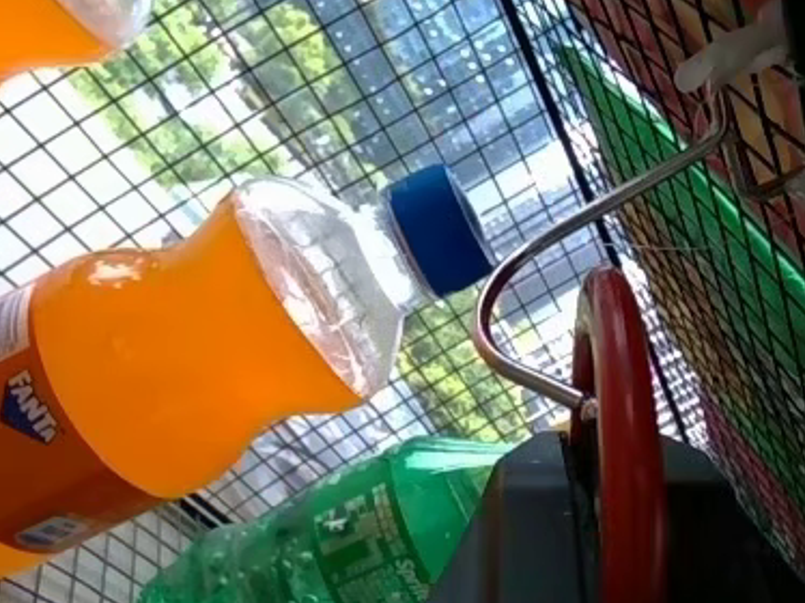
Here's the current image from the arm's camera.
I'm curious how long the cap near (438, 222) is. The real-world length of the cap near (438, 222) comes to approximately 1 inch.
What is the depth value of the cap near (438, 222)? The picture puts the cap near (438, 222) at a depth of 7 inches.
